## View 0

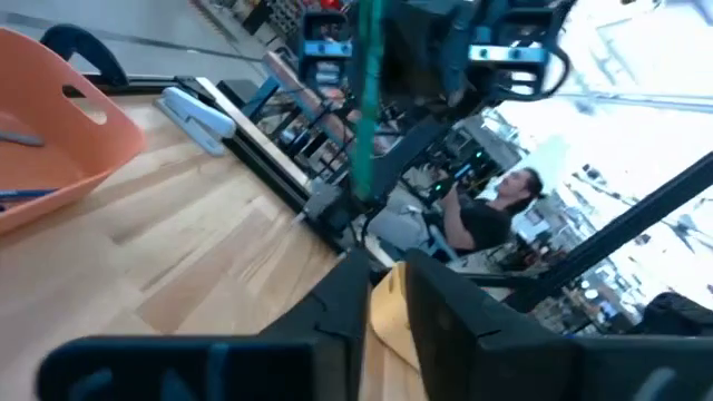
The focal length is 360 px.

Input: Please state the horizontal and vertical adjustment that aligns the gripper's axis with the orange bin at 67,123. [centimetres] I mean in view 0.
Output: 29 centimetres left; 1 centimetre up.
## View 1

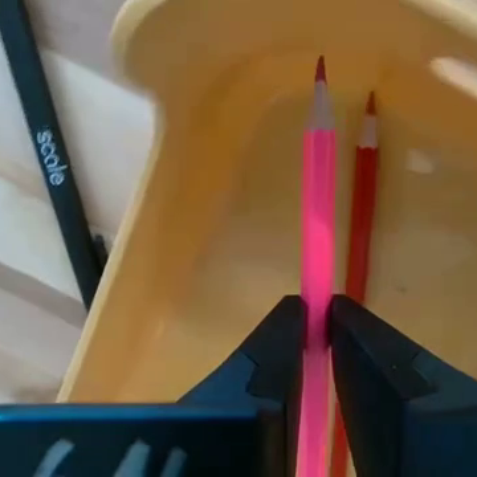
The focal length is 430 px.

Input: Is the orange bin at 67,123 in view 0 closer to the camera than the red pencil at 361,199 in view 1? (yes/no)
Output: No.
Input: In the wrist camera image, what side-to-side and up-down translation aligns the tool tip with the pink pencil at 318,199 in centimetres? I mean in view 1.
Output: 0 centimetres left; 3 centimetres up.
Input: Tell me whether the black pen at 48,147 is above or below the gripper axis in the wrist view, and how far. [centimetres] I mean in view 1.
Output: 3 centimetres up.
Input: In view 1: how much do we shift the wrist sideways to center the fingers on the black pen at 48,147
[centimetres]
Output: 9 centimetres left.
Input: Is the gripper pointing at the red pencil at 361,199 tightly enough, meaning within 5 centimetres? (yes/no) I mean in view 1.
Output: Yes.
